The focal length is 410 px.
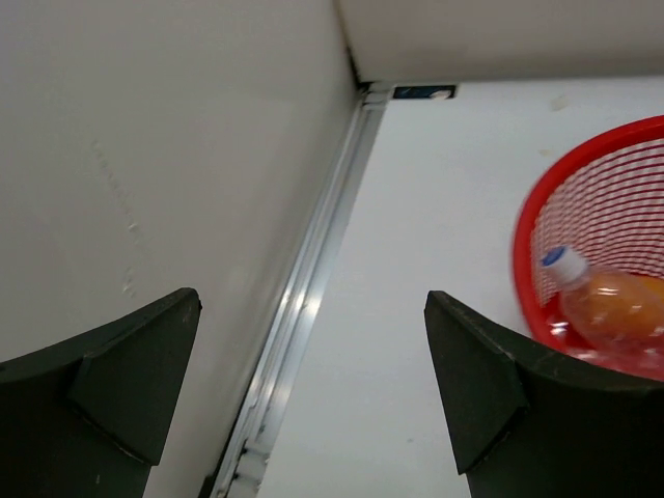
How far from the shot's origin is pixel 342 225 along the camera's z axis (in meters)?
0.63

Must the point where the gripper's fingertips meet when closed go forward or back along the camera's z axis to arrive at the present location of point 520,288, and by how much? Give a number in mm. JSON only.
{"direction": "forward", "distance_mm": 127}

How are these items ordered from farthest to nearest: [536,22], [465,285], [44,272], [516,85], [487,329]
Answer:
[516,85] → [536,22] → [465,285] → [44,272] → [487,329]

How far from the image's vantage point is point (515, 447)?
0.08 m

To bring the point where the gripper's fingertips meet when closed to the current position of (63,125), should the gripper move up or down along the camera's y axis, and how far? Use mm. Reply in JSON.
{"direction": "up", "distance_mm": 110}

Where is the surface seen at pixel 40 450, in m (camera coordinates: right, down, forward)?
(-0.048, 0.034, 0.069)

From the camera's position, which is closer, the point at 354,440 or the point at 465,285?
the point at 354,440

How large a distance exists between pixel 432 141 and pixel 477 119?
3.03 inches

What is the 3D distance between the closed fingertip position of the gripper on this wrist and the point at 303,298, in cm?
46.0

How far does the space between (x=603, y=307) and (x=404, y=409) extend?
234mm

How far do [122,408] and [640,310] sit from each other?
15.29 inches

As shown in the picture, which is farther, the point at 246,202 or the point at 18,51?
the point at 246,202

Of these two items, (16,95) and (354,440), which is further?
(354,440)

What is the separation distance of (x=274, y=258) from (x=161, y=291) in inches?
8.60

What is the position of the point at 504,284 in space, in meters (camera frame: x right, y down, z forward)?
(0.222, 0.039, 0.498)

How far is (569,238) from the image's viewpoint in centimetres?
37.9

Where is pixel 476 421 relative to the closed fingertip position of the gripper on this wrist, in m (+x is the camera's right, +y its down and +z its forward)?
(0.043, 0.025, -0.049)

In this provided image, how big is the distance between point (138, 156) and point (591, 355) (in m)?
0.47

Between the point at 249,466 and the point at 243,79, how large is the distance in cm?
46.6

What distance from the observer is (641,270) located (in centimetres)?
42.0

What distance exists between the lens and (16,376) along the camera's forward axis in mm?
69

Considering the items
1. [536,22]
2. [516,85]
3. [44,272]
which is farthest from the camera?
[516,85]

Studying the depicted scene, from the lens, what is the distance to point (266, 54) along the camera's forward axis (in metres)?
0.50

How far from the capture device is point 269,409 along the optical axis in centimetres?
54.0

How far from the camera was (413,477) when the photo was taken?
431mm

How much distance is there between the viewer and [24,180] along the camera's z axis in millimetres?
275

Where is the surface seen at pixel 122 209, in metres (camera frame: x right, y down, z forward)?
(-0.174, -0.038, 0.351)
